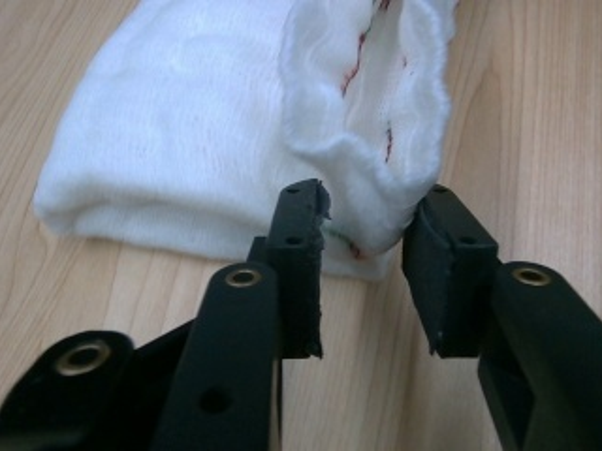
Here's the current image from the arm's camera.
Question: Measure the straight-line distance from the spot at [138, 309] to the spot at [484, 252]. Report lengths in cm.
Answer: Roughly 11.7 centimetres

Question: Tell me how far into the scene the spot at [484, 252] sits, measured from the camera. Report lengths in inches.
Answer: Roughly 2.8 inches

